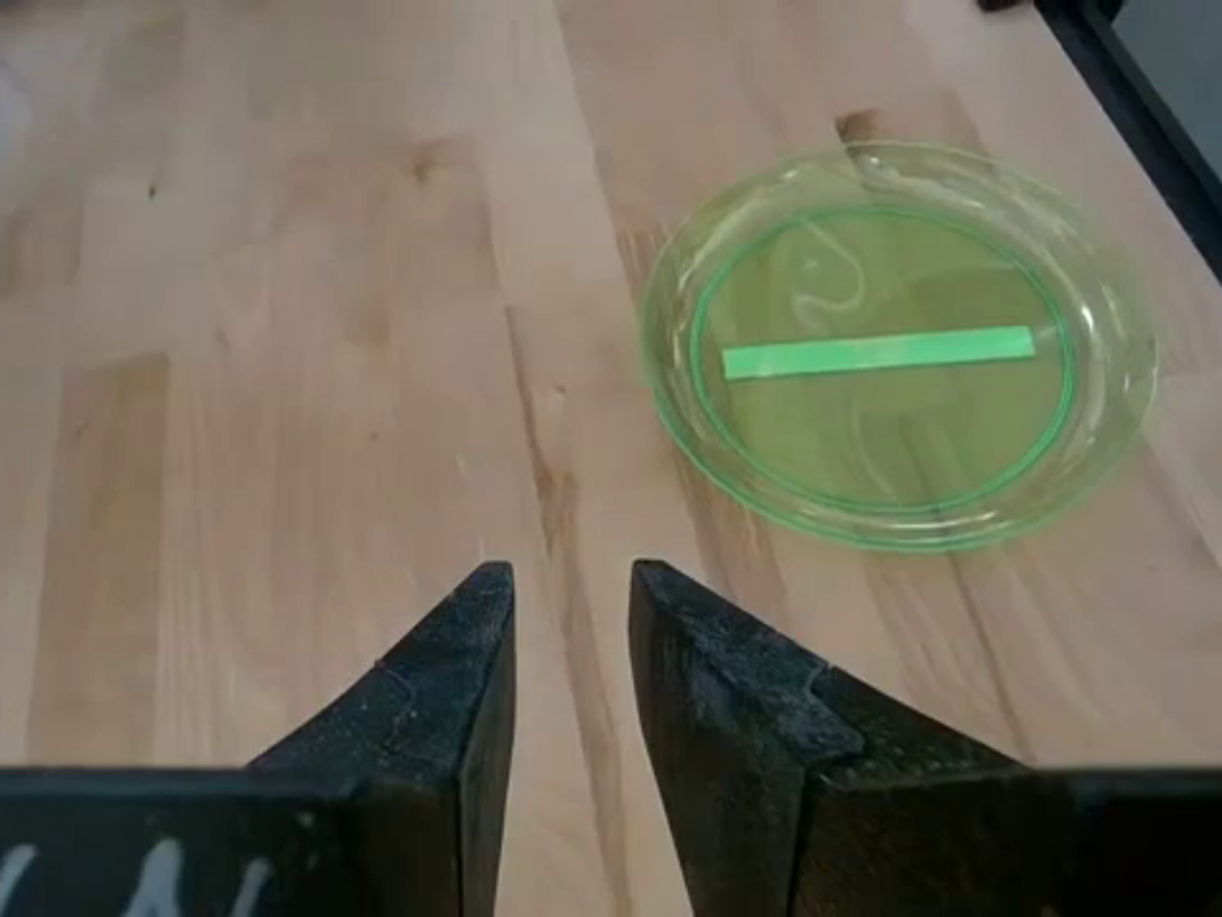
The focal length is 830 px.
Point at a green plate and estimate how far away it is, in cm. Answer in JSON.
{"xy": [894, 345], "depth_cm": 27.7}
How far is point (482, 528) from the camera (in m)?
0.278
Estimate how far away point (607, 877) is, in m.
0.226
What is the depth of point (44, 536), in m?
0.311
